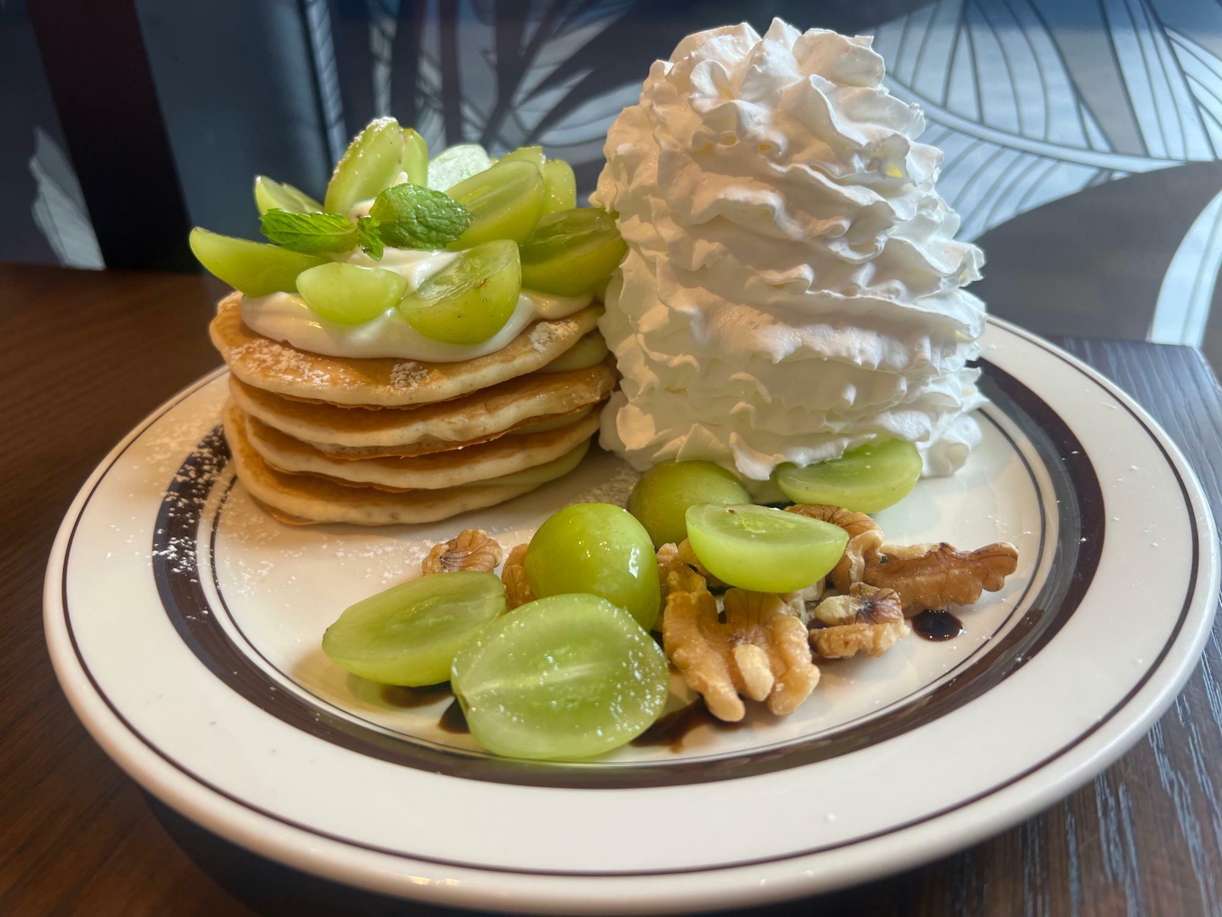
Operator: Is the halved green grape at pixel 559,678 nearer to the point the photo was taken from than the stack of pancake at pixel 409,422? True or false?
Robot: True.
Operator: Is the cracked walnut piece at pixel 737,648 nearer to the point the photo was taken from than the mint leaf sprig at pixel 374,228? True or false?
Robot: True.
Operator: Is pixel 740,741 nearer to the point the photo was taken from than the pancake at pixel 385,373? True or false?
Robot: True.
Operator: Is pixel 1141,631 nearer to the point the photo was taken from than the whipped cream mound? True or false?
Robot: True.
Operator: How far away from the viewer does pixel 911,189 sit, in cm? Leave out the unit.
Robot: 25.3
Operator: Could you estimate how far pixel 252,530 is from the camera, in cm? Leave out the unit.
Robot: 27.2
